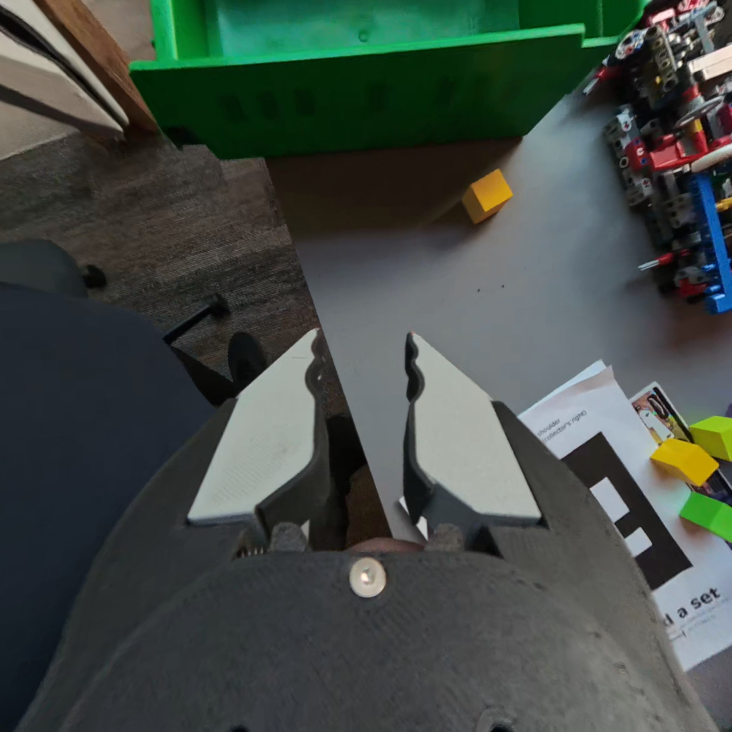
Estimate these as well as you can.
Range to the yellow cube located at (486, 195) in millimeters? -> Its depth is about 244 mm.
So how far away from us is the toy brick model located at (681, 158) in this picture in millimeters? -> Somewhere near 238 mm.
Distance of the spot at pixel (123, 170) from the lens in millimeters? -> The depth is 940 mm.
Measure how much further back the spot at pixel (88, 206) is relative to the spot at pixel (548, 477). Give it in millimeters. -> Around 875 mm deeper.
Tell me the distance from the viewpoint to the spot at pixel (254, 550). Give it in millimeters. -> 61 mm.
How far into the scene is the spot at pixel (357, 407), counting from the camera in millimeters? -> Its depth is about 275 mm.
